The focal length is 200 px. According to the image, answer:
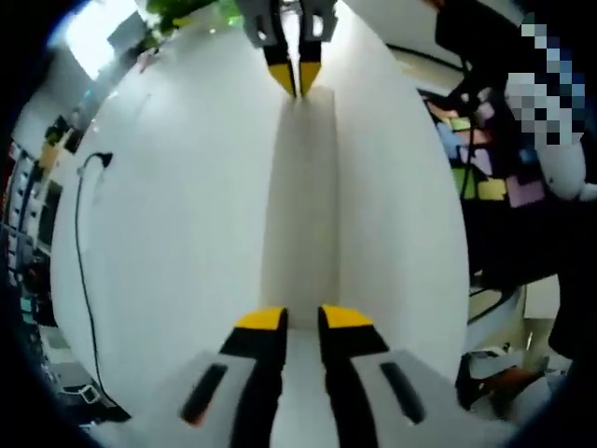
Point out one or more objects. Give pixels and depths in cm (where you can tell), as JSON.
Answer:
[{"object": "long white cutlery case", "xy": [299, 205], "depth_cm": 13.8}, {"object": "white table", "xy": [169, 233], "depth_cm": 17.9}, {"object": "green plant", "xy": [187, 9]}, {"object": "black cable", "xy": [77, 233]}]

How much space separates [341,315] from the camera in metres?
0.093

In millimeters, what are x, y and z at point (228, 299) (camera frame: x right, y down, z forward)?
(-70, 71, 158)

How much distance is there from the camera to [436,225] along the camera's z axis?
162mm

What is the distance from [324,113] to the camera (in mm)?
172

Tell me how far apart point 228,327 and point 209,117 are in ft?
0.864

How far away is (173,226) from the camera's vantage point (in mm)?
181

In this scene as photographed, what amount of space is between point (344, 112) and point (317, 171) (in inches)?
4.54

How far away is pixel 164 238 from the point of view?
0.178 meters

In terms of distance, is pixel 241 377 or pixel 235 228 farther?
pixel 235 228

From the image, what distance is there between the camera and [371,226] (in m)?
0.167

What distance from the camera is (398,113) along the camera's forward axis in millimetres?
203

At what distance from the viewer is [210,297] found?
0.159 meters

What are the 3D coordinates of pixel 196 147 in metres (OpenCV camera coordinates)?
(-0.139, -0.095, 0.209)

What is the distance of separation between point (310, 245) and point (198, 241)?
4.69 inches

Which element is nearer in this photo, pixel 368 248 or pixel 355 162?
pixel 368 248

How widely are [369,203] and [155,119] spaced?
0.387 m
